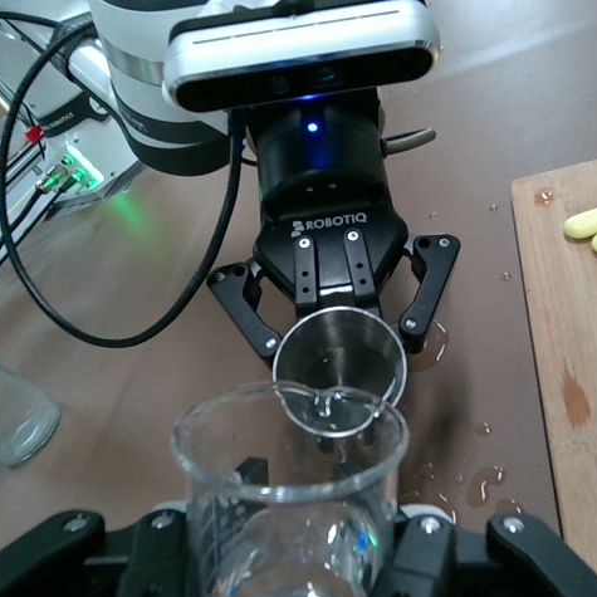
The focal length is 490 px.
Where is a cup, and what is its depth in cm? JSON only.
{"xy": [289, 464], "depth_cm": 14.7}
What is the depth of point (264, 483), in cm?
14.4
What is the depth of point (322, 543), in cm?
10.2
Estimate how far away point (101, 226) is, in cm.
78.8
